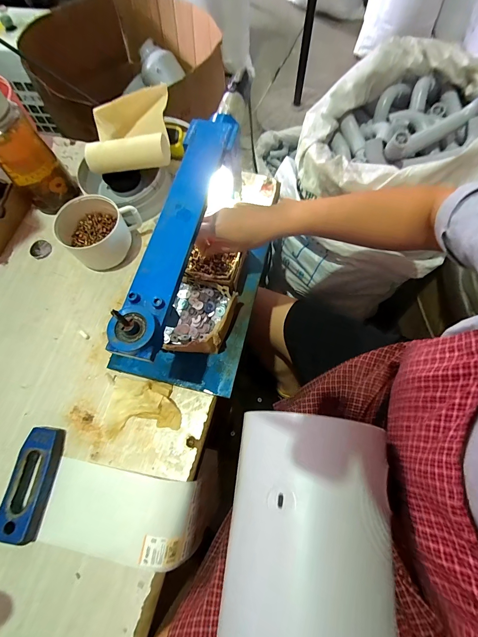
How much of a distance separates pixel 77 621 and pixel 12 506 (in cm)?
16.7

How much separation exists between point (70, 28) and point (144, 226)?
140.0cm

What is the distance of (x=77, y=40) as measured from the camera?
4.471 ft

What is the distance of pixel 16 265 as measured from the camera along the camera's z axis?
22.58 inches

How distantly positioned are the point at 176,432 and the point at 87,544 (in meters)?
0.180

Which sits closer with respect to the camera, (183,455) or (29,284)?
(183,455)

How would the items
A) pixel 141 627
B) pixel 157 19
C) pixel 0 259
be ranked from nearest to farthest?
pixel 141 627, pixel 0 259, pixel 157 19

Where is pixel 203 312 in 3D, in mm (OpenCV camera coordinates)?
(-55, -10, 481)

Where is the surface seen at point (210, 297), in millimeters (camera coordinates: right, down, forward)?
(-46, -34, 489)

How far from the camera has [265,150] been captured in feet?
4.040

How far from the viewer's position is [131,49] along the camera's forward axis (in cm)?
124.4

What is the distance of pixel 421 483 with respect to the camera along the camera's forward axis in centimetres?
25.9

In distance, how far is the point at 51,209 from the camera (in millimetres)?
606

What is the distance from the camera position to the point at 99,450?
45.3cm

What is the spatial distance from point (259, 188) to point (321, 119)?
0.158m

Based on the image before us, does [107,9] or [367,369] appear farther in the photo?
[107,9]

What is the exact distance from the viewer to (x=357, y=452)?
0.273 metres

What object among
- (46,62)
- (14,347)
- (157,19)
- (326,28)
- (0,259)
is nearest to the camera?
(14,347)

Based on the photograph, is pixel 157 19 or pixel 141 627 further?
pixel 157 19

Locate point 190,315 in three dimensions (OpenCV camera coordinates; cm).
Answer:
(-7.6, -0.4, 48.3)

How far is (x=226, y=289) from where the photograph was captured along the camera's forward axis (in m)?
0.472

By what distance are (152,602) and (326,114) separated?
0.782 metres

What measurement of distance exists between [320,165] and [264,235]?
0.598 feet
